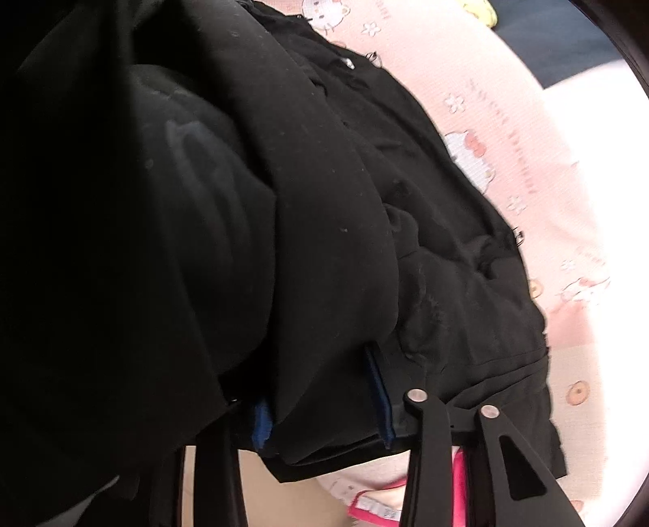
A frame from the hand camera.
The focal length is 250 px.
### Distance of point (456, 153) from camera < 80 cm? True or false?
True

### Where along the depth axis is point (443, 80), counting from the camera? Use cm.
About 36.9 cm

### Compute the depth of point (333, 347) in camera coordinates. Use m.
About 0.087 m

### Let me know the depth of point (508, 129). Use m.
About 0.370 m

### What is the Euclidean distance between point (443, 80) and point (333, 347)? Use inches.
About 23.5 in

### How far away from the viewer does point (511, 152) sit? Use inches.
About 15.6 in

